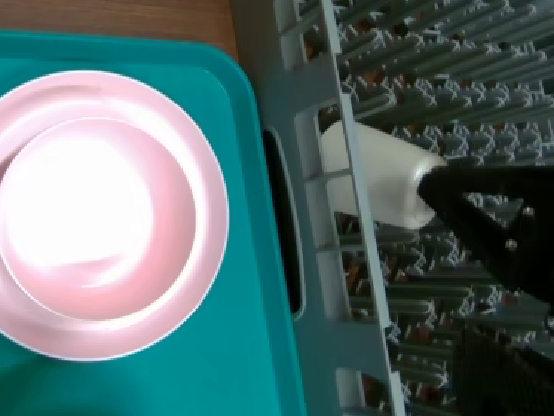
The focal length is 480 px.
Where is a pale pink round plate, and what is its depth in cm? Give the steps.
Pixel: (103, 216)
Endpoints: (85, 72), (85, 358)
Size in the image = 358 − 72 = 286 px
Real size ≈ 18.2 cm
Depth = focal length × real size ÷ size in the image = 480 × 18.2 ÷ 286 = 30.5 cm
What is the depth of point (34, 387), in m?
0.29
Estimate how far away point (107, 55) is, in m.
0.35
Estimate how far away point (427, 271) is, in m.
0.49
